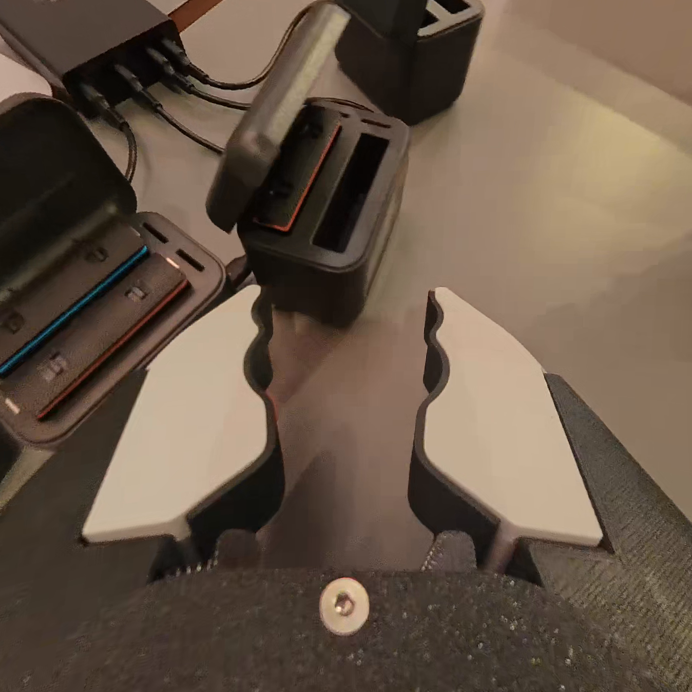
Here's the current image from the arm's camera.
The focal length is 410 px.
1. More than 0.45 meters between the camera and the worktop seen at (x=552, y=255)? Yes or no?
No
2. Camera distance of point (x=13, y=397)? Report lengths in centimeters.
11.7 centimeters
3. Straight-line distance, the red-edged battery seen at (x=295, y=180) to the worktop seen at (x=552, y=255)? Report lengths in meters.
0.129 meters
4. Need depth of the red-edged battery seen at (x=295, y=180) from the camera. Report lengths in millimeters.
144 millimeters
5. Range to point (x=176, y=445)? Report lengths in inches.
2.9 inches
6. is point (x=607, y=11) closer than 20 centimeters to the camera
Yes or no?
No
